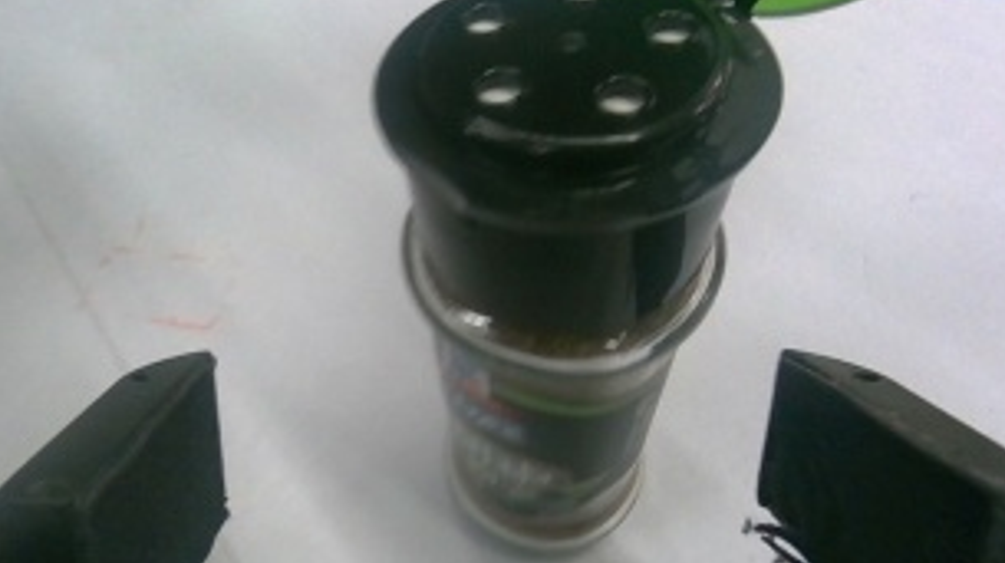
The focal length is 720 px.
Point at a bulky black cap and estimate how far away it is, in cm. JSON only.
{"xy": [581, 80], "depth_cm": 7.0}
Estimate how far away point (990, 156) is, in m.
0.19
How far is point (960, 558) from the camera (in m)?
0.07
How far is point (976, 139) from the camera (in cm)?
19.8
